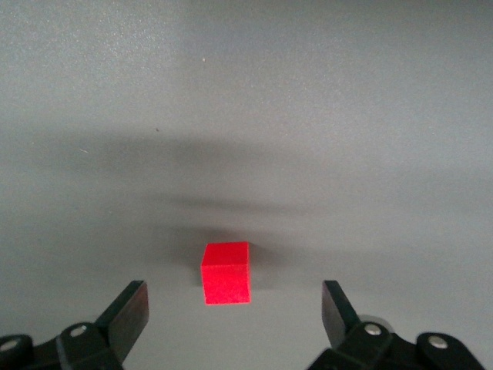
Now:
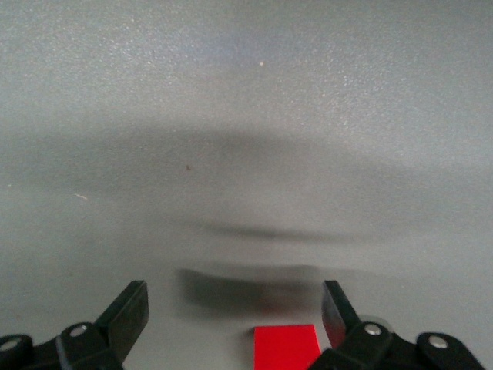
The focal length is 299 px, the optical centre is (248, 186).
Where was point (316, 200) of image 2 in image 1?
[244, 152]
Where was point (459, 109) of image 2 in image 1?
[334, 90]
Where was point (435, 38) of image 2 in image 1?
[315, 44]
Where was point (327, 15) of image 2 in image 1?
[245, 28]
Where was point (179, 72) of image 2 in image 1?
[149, 65]
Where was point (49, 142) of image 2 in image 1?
[61, 112]
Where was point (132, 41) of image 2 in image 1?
[117, 43]
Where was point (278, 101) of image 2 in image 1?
[215, 84]
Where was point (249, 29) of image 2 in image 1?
[195, 37]
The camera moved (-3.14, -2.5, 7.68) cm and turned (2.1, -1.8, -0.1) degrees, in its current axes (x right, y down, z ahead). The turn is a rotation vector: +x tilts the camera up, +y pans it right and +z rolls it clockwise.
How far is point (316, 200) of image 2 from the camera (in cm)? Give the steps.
Same point in image 1: (244, 152)
Lens distortion: small
Corrected for the turn = (244, 152) rotated by (-2.1, 1.8, 0.1) degrees = (253, 163)
Parallax in x = 253 - 316 = -63 px
Pixels from centre = 253 - 248 = 5 px
Depth = (focal length × move right - pixels from centre × move ahead) / parallax = (299 × (-3.14) - 5 × 7.68) / (-63) = (-938.86 - 38.4) / (-63) = -977.26 / (-63) = 15.5 cm
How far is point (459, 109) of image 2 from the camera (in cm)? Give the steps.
Same point in image 1: (334, 90)
Lens distortion: small
Corrected for the turn = (334, 90) rotated by (-2.1, 1.8, 0.1) degrees = (343, 101)
Parallax in x = 343 - 459 = -116 px
Pixels from centre = 343 - 248 = 95 px
Depth = (focal length × move right - pixels from centre × move ahead) / parallax = (299 × (-3.14) - 95 × 7.68) / (-116) = (-938.86 - 729.6) / (-116) = -1668.46 / (-116) = 14.4 cm
